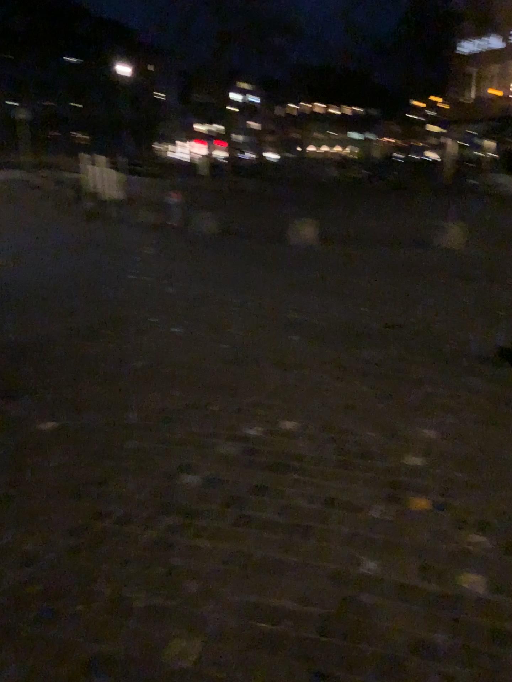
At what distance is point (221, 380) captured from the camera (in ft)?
11.3

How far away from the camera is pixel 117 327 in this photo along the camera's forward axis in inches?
180

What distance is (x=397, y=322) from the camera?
177 inches

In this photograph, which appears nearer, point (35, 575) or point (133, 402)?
point (35, 575)

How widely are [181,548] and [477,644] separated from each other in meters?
0.96

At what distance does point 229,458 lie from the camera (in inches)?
101

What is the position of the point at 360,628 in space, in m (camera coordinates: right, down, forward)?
(0.30, 0.83, 1.59)

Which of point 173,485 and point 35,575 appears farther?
point 173,485

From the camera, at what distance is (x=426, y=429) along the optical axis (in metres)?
2.73

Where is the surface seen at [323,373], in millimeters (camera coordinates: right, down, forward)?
(420, 245, 3504)

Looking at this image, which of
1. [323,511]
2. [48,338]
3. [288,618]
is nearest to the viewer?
[288,618]

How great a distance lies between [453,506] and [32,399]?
2.36 metres

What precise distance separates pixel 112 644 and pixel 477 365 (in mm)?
2728

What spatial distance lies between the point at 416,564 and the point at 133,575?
3.01 feet

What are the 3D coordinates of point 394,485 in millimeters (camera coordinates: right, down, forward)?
(565, 613, 2289)

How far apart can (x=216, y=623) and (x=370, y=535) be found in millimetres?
640

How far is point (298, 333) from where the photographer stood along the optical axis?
14.1ft

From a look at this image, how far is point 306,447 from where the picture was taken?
262cm

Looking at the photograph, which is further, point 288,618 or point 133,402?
point 133,402

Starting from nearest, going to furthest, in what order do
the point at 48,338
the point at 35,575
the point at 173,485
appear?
the point at 35,575 < the point at 173,485 < the point at 48,338

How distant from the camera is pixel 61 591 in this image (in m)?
1.77

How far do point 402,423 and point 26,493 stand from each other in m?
1.75

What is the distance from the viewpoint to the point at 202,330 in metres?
4.46
